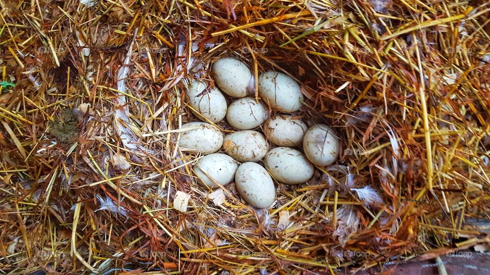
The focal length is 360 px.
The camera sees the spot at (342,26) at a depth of 39.9 cm.
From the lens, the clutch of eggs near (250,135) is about 46.8 cm away.
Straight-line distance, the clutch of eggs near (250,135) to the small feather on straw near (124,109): 15.7 cm.
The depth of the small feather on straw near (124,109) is 42.1 cm.
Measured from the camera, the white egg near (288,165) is 44.9 cm away.
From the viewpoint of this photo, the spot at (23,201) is 43.4 cm away.
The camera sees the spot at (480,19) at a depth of 43.7 cm.
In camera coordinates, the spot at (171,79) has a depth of 43.0 cm.
